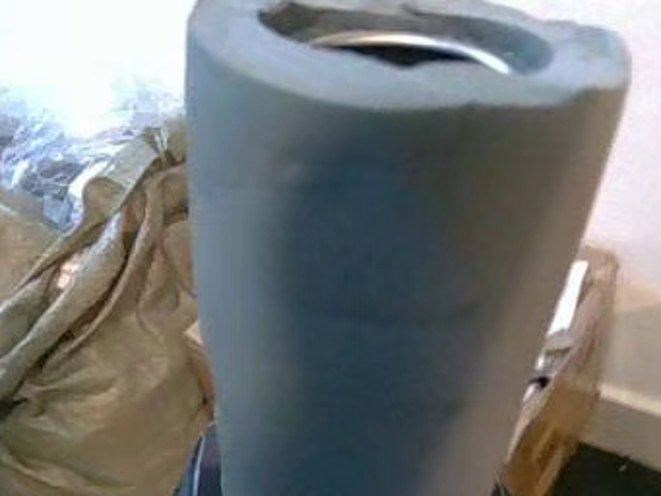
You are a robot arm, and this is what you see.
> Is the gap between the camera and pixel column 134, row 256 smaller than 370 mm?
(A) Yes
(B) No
B
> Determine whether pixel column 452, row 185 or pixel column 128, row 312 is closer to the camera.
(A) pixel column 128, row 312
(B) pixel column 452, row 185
B
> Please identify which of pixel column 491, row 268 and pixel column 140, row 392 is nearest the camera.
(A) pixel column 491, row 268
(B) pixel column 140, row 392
A
